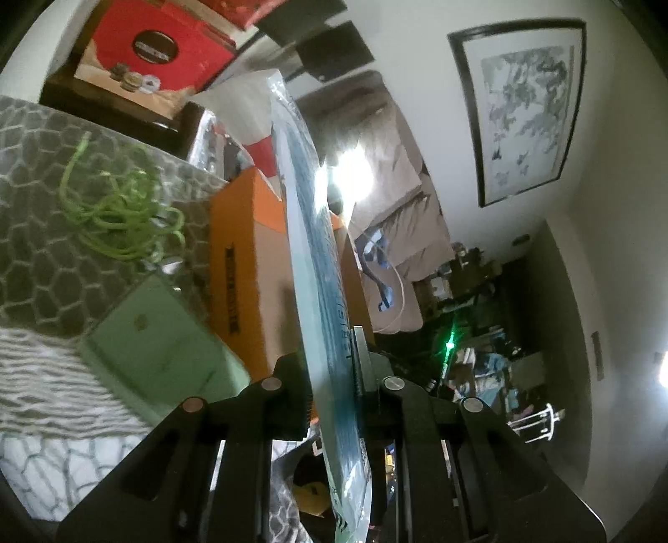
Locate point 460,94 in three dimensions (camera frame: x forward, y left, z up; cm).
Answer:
(97.1, -65.7, 89.4)

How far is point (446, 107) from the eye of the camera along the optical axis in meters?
1.049

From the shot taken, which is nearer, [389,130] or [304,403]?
[304,403]

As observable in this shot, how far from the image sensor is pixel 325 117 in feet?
2.984

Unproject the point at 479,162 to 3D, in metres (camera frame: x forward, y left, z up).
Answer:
(1.479, -1.035, 0.749)

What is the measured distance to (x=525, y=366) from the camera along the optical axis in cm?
333.9

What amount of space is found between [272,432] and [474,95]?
5.015 feet

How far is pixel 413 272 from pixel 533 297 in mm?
3106

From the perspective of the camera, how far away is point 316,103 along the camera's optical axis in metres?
0.917

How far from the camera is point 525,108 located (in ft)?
3.348

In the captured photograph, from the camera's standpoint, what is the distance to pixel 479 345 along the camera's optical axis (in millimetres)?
2630

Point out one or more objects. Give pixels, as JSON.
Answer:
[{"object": "grey patterned bedspread", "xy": [37, 250]}, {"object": "green cord", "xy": [117, 213]}, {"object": "pale green box", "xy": [154, 351]}]

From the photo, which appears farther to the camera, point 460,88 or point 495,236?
point 495,236

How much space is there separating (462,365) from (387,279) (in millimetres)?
1248

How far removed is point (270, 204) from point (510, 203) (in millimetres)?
2560

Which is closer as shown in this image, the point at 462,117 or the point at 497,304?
the point at 462,117

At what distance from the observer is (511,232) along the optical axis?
264.8 cm

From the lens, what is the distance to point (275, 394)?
0.247ft
